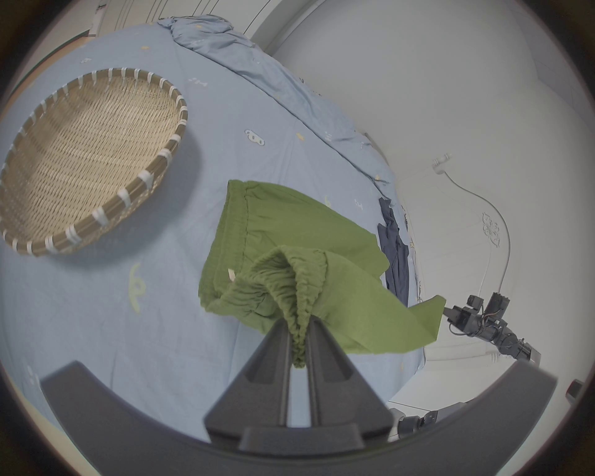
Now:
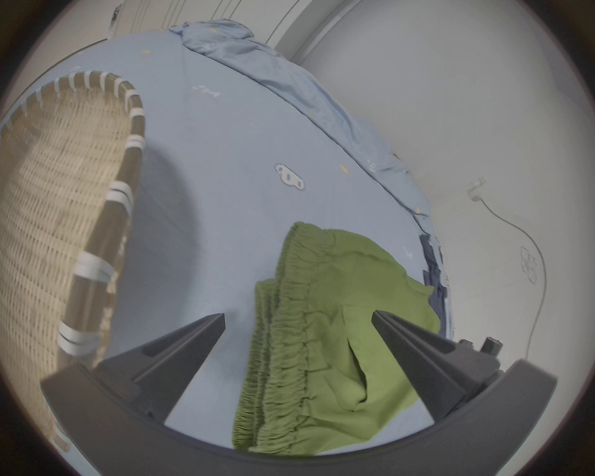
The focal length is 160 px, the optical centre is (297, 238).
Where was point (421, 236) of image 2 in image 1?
[380, 199]
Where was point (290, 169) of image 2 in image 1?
[255, 133]
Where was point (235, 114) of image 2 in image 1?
[218, 99]
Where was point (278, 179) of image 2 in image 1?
[246, 138]
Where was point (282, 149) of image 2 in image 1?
[250, 121]
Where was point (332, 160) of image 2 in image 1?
[290, 130]
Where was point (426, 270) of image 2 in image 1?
[382, 224]
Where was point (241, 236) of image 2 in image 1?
[222, 163]
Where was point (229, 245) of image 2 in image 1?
[216, 166]
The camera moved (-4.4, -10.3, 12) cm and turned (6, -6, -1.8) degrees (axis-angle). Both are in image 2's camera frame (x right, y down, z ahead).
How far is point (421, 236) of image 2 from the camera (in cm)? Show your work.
Same point in image 1: (380, 199)
Lens distortion: too large to triangulate
Depth ≈ 61.8 cm
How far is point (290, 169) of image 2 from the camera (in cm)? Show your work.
Same point in image 1: (255, 133)
Lens distortion: too large to triangulate
Depth ≈ 23.2 cm
